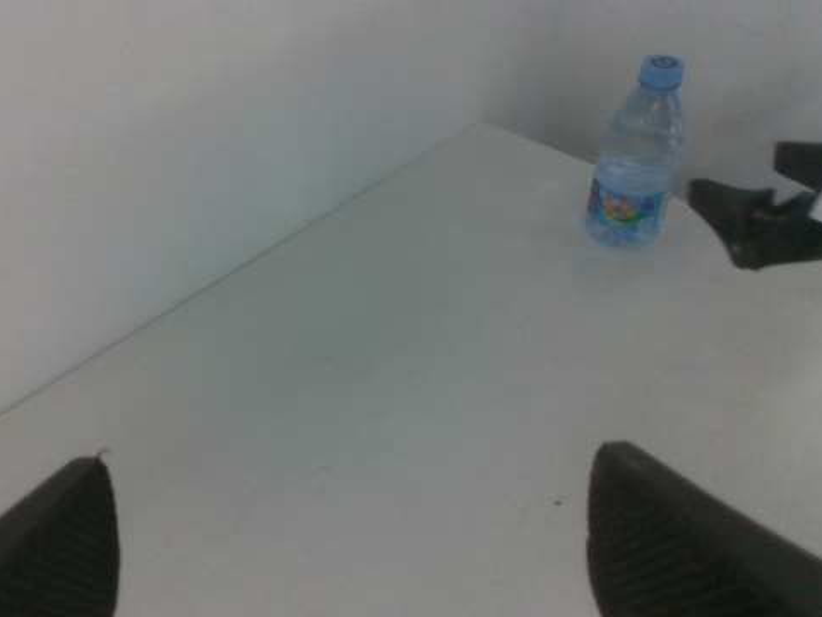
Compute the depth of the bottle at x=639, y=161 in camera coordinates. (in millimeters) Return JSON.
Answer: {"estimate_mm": 624}
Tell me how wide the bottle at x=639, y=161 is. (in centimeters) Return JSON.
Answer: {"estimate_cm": 6.3}
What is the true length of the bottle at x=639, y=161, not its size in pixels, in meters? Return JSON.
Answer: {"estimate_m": 0.163}
